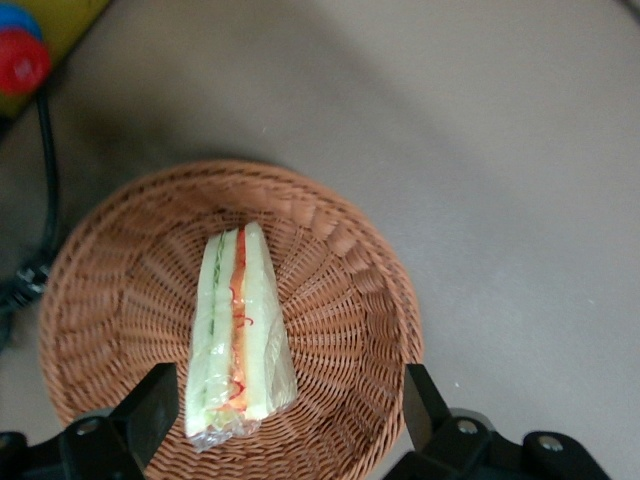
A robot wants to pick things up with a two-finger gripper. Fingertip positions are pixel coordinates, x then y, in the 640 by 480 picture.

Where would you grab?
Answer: [[170, 378], [294, 369]]

